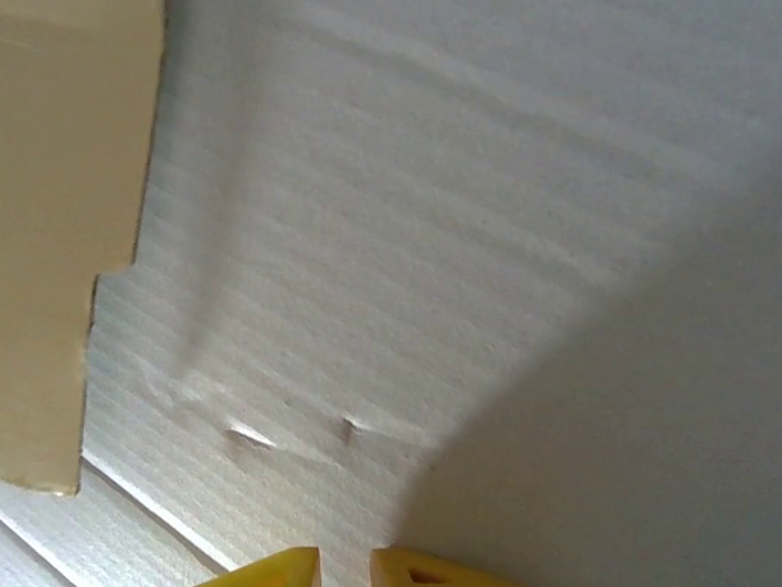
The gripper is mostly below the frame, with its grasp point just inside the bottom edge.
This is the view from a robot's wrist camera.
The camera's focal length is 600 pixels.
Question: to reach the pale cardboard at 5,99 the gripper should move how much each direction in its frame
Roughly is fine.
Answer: Left: 0.05 m, up: 0.07 m and forward: 0.03 m

